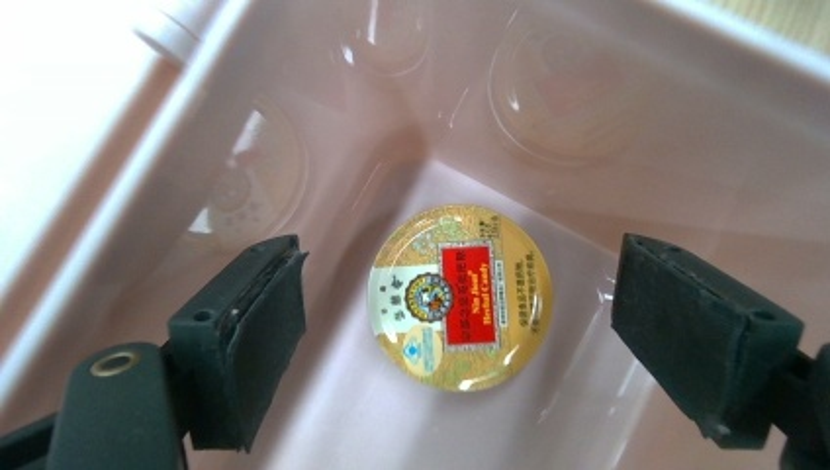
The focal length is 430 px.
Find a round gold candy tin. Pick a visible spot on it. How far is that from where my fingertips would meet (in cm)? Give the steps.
Where the fingertips would meet: at (451, 263), depth ≈ 11.4 cm
Round gold candy tin: at (461, 296), depth ≈ 16.3 cm
Ahead = object depth - fingertip depth = 16.3 - 11.4 = 4.9 cm
Right of the fingertips ≈ 0.8 cm
Down from the fingertips ≈ 1.6 cm
Straight-line distance = √(ahead² + right² + down²) = √(4.9² + 0.8² + 1.6²) = 5.2 cm
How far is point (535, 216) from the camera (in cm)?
19.0
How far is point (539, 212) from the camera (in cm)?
18.9
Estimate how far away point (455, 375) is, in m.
0.159
